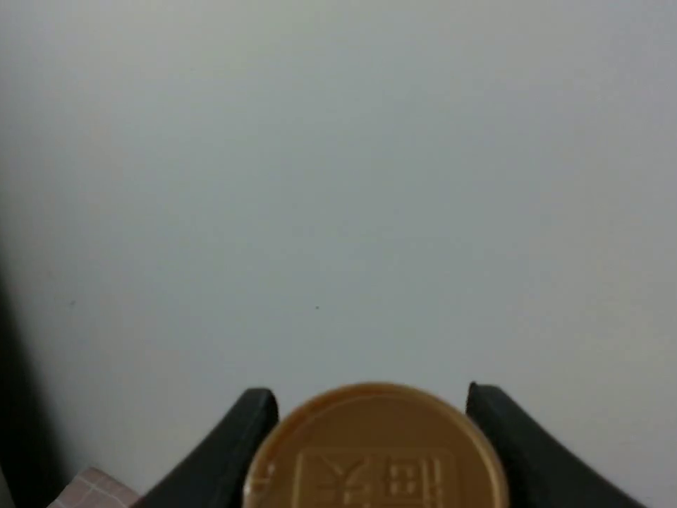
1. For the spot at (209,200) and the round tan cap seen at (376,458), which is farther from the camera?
The spot at (209,200).
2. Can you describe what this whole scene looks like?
A round brown object with raised markings sits at the bottom, between two dark gripper fingers. Behind it is a mostly plain, pale grey surface, with a dark area along the left edge and a bit of something pinkish with a grid of lines near the lower left.
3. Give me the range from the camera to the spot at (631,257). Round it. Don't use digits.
Thirty centimetres.
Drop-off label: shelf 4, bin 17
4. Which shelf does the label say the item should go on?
Shelf 4
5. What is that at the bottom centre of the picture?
A round brown cap with raised markings
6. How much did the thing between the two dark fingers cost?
I can't tell its price from a photo.
